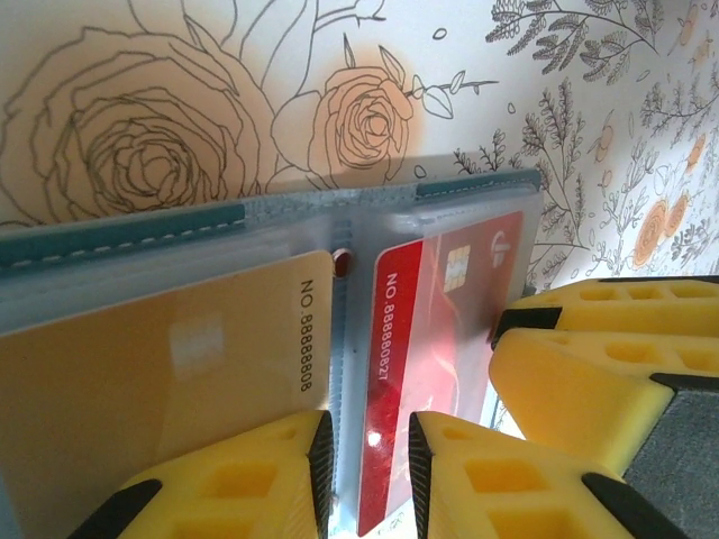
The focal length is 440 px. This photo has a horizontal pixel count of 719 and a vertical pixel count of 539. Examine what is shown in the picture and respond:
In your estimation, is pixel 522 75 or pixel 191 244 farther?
pixel 522 75

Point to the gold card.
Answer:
(158,383)

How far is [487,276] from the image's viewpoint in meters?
0.115

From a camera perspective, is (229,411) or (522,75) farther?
(522,75)

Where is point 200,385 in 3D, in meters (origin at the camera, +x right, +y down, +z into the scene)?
(-0.027, 0.019, 0.071)

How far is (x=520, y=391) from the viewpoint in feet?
0.346

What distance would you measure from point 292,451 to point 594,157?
6.08 inches

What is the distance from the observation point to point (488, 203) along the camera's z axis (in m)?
0.106

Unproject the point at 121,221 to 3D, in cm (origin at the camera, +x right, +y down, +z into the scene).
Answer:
(-3.5, -0.7, 6.4)

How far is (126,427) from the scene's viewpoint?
0.065m

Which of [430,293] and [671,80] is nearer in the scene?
[430,293]

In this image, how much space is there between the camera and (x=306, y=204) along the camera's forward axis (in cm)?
8.4

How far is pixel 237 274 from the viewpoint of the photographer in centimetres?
6.9

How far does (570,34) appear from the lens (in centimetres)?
12.7

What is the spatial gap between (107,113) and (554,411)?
102 millimetres

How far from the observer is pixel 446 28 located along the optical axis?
9.5 cm

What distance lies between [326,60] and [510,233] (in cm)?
6.5

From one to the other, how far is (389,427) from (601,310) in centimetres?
6.4
